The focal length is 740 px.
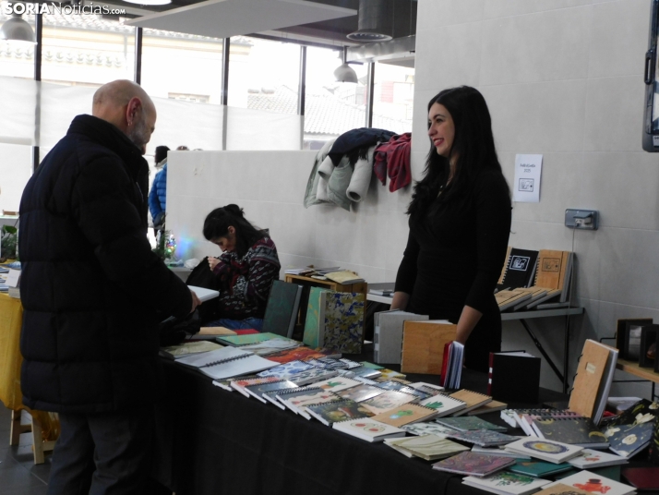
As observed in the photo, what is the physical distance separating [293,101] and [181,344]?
8.47 meters

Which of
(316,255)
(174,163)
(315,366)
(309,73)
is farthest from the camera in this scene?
(309,73)

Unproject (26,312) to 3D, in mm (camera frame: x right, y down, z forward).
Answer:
(-820, 176, 1993)

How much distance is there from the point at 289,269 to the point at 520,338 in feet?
4.40

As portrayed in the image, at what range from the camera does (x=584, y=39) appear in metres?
3.49

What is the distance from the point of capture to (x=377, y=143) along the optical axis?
4.46 meters

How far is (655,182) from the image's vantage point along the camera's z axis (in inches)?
128

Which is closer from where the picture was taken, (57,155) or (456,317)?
(57,155)

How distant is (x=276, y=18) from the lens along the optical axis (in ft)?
20.1

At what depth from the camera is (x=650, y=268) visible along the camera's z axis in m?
3.30

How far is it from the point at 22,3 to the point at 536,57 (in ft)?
22.0

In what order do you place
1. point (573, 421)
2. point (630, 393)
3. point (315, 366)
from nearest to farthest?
point (573, 421)
point (315, 366)
point (630, 393)

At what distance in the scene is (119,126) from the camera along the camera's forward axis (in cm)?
205

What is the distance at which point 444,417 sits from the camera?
1.73m

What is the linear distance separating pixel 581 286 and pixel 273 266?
5.03ft

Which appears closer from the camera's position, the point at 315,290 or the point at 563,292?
the point at 315,290

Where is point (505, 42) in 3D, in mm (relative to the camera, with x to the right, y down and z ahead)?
(912, -1065, 3820)

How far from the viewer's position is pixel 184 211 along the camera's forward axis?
6355 millimetres

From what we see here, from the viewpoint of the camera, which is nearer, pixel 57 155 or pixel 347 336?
pixel 57 155

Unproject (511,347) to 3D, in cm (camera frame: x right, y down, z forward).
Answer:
(96, 53, 390)

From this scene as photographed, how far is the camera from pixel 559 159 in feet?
11.8

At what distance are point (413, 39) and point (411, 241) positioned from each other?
16.9 feet

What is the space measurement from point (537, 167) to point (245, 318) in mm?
1644
